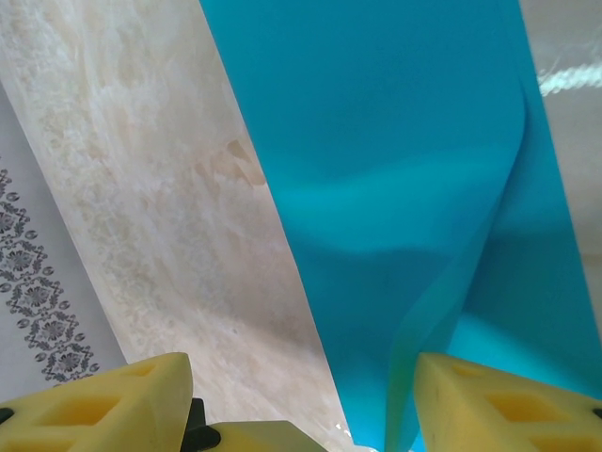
Compare the depth of the spot at pixel (x=311, y=197) and the spot at pixel (x=102, y=344); which is closer to the camera? -> spot at pixel (x=311, y=197)
How far from the camera would you say the spot at pixel (x=277, y=225) is (millimeters)? -> 151
how far away is the spot at pixel (x=111, y=376) from the camera in this shot
Use millimeters. -> 76
Report the depth value at the spot at pixel (x=80, y=293). Use millimeters. -> 574
What depth would a depth sensor at the camera report for the spot at pixel (x=158, y=296) (millimeters)? -> 317
